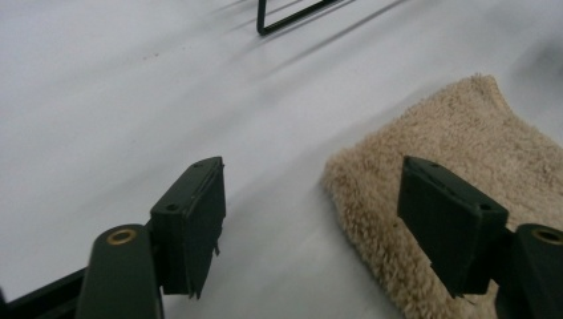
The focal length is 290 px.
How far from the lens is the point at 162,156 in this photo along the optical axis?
133mm

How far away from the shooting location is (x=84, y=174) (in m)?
0.124

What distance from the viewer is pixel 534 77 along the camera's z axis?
20.0 centimetres

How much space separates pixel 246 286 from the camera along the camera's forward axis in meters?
0.115

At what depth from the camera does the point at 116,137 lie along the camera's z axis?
133mm

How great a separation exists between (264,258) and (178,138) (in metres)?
0.069

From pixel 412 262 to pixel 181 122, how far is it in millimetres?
123

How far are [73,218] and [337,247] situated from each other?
0.363 feet

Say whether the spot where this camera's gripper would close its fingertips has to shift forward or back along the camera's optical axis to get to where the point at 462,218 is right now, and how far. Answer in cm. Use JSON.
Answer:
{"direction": "back", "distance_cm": 4.3}

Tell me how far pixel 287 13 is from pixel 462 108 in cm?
12.4

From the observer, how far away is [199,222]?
0.247 ft

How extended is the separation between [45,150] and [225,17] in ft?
0.394

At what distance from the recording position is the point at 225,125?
14.5cm

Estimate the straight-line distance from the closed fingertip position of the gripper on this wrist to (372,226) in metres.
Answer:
0.041

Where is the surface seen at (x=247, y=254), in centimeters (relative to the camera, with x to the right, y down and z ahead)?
(-1.4, 3.9, 12.0)

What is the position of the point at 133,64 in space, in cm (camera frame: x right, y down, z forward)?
(-7.9, -5.1, 15.2)

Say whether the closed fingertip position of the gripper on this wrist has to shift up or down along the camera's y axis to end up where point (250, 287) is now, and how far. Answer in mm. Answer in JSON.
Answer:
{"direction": "down", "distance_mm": 44}

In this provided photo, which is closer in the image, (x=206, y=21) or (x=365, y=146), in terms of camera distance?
(x=365, y=146)

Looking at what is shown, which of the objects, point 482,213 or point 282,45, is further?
point 282,45

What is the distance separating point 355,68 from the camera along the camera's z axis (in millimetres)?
177

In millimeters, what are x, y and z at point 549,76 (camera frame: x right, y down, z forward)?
(189, -59, 203)

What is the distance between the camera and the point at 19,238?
109mm

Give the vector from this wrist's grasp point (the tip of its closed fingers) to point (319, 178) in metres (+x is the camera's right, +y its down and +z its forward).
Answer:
(0.009, 0.002, 0.027)

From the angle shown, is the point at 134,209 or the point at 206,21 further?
the point at 206,21

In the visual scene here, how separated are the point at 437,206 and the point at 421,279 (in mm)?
54

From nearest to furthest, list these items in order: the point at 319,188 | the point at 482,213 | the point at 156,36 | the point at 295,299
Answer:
1. the point at 482,213
2. the point at 295,299
3. the point at 319,188
4. the point at 156,36

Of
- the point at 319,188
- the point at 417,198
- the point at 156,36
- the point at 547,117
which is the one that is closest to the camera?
the point at 417,198
